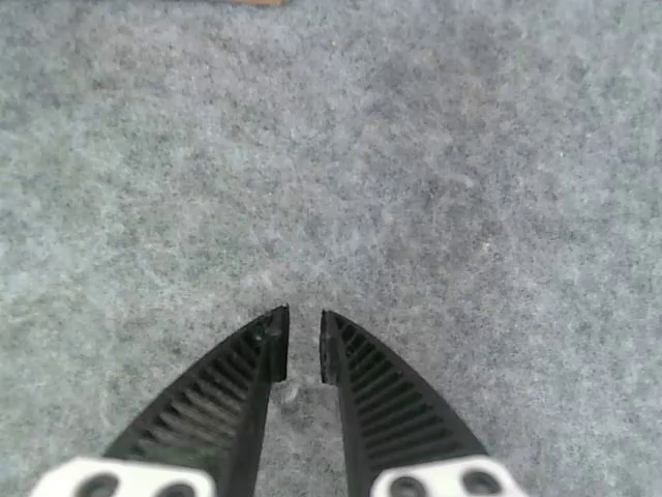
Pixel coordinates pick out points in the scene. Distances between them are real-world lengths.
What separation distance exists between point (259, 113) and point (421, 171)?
54 millimetres

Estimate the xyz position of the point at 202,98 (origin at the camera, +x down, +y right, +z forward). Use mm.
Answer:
(-45, -42, 141)

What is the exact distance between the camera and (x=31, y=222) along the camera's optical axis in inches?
5.14

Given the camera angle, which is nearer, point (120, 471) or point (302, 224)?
point (120, 471)

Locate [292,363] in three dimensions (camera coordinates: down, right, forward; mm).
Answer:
(34, -14, 139)

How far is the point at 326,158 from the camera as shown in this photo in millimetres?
145

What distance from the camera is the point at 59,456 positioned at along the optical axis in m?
0.13

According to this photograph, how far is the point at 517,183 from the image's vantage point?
0.506ft

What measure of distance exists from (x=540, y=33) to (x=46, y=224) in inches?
6.57

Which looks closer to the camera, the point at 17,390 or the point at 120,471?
the point at 120,471

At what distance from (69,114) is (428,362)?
0.13 m

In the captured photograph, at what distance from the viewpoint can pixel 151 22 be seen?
140 millimetres

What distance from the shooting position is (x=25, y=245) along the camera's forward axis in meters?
0.13

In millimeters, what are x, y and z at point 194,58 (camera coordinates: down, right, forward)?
(-58, -44, 141)

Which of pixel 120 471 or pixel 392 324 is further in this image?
pixel 392 324

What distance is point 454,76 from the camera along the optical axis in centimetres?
15.3

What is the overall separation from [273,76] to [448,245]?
7.6 centimetres

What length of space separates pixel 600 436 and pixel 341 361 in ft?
0.33

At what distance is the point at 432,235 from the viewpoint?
0.15 metres

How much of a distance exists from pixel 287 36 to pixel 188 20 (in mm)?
30

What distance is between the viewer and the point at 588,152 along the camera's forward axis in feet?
0.52
